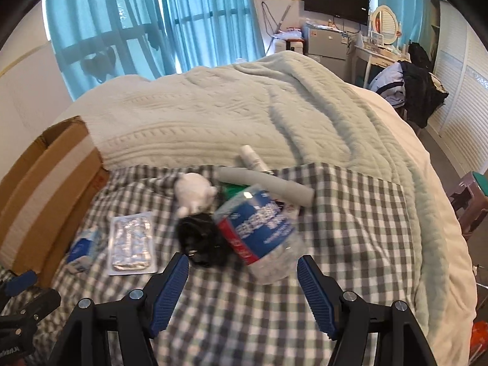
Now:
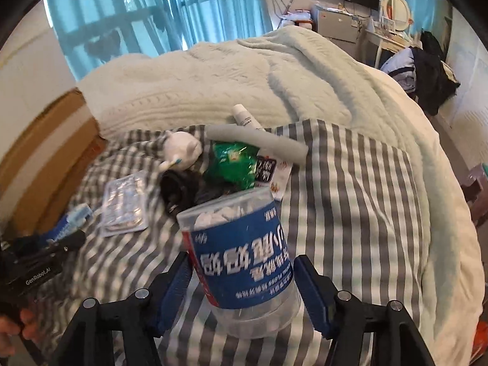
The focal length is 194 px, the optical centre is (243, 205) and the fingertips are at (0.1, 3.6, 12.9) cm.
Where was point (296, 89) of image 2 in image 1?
[298, 127]
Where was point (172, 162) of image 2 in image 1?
[192, 209]
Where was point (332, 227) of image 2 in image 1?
[335, 264]
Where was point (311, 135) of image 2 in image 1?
[316, 179]
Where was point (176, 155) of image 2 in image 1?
[195, 202]
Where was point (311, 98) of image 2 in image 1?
[312, 135]
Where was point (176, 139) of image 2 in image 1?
[190, 183]
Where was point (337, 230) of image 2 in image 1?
[340, 266]
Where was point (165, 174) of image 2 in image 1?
[184, 221]
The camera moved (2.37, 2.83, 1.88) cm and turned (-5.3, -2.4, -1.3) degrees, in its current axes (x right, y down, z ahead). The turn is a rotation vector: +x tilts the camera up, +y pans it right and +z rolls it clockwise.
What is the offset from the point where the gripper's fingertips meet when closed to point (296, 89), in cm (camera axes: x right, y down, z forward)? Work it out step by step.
Same point in image 1: (298, 127)
Lens distortion: too large to triangulate
Estimated depth ≈ 25.5 cm
Right of the camera ≈ 8.2 cm
Down from the camera ≈ -18.0 cm
Offset = (right, down, depth) - fingertips = (8.2, -18.0, 25.5) - (0.1, 3.6, 12.9) = (8.1, -21.6, 12.6) cm
If I closed now, would that point be between the fingertips? no
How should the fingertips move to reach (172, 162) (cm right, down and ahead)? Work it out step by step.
Same point in image 1: (192, 209)
Lens distortion: too large to triangulate
Estimated depth ≈ 20.3 cm
Right of the camera ≈ -8.0 cm
Down from the camera ≈ -4.8 cm
Offset = (right, down, depth) - fingertips = (-8.0, -4.8, 20.3) - (0.1, 3.6, 12.9) = (-8.1, -8.4, 7.4) cm
If I closed now, would that point be between the fingertips? no
